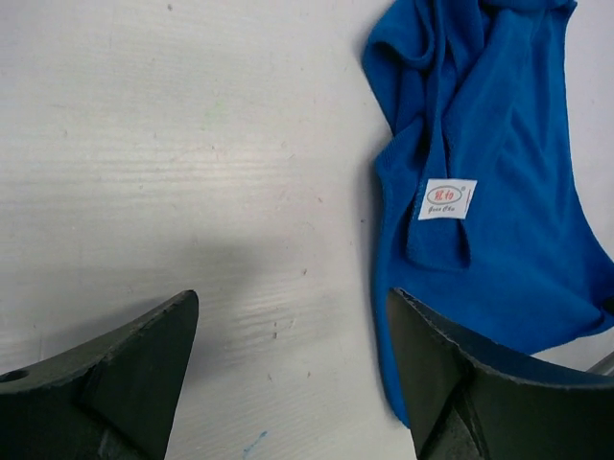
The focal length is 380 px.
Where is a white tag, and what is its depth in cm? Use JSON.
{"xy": [448, 196], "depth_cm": 24.6}
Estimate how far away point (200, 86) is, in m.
0.169
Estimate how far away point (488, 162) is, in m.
0.271
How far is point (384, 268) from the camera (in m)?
0.227
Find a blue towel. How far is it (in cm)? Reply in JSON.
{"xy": [465, 76], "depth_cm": 24.4}
